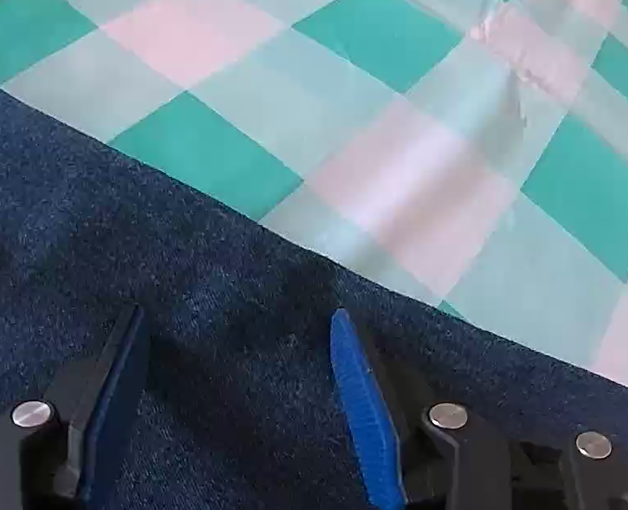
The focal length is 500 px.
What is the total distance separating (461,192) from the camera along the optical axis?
0.555ft

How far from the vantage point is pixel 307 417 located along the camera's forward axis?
0.119 metres

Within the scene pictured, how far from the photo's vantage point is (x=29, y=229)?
12.3 cm

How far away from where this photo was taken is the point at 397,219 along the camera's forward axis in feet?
0.522

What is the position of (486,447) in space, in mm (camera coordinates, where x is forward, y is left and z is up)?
(74, -28, -31)

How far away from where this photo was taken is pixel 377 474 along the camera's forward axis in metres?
0.079

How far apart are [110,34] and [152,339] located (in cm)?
13.1

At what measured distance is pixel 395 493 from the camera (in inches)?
2.75

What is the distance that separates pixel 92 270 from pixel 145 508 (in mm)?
63

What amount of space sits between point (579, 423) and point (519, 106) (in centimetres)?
13.1

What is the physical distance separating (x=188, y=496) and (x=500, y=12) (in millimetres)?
253

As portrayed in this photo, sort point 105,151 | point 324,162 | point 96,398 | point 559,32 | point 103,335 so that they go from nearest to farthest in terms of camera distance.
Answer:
point 96,398 < point 103,335 < point 105,151 < point 324,162 < point 559,32

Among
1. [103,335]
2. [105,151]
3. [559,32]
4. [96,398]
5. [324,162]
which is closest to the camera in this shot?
[96,398]

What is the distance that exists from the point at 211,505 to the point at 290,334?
0.047m

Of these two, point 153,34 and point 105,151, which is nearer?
point 105,151

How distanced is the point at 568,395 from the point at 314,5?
0.183 m

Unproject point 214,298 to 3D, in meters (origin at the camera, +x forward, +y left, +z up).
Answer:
(0.125, 0.025, -0.011)

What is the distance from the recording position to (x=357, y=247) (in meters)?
0.152

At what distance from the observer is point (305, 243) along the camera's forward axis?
15.0 centimetres

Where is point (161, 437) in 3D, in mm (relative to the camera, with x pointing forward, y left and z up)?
(110, 35, -44)

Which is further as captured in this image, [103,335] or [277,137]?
[277,137]

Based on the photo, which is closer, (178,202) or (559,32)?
(178,202)

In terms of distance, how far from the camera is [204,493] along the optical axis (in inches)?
4.23
